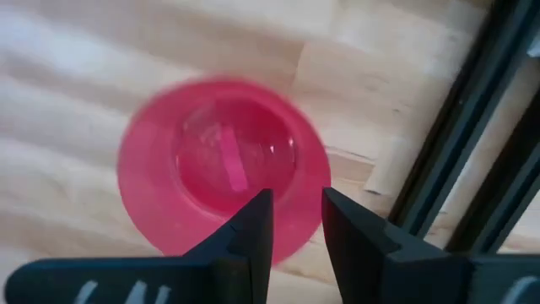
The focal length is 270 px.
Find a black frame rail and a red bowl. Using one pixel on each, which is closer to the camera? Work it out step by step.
Black frame rail: at (498, 51), depth ≈ 15.9 cm
Red bowl: at (220, 143), depth ≈ 18.7 cm
Depths: 15.9 < 18.7
Answer: black frame rail
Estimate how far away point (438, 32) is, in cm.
17.2
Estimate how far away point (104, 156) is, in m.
0.19
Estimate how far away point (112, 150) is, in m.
0.19
